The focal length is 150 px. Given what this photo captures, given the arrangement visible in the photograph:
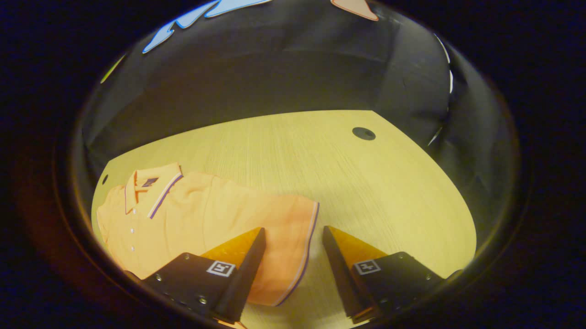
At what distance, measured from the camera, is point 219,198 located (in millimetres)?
164

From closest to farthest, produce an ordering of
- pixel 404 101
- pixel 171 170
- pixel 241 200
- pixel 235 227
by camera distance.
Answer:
1. pixel 235 227
2. pixel 241 200
3. pixel 171 170
4. pixel 404 101

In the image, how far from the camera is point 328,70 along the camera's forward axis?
0.261 metres

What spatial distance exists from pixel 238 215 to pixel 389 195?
0.614ft

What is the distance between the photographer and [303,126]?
288 millimetres

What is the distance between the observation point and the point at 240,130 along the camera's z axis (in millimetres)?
286

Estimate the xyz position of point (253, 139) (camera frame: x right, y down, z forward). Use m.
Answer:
(-0.072, -0.062, 0.258)

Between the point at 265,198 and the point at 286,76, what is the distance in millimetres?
288

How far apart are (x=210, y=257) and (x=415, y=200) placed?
0.240 metres

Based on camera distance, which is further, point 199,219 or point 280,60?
point 280,60

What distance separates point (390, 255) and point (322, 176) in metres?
0.139

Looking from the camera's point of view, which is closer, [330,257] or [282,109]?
[330,257]

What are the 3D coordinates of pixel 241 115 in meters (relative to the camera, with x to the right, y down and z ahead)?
(-0.126, -0.149, 0.322)

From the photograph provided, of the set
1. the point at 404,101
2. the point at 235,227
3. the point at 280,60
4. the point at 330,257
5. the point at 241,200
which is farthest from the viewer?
the point at 404,101

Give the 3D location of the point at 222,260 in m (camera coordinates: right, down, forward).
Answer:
(-0.047, 0.070, 0.072)

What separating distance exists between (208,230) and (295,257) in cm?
9.9

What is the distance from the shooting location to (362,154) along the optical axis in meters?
0.219

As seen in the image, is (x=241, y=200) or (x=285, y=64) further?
(x=285, y=64)

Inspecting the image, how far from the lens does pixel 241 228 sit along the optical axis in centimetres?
13.6

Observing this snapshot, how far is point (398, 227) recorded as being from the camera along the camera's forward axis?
0.125 m

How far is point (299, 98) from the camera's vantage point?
321 millimetres

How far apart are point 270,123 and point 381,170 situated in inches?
9.49

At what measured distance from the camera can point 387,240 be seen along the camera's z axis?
116mm
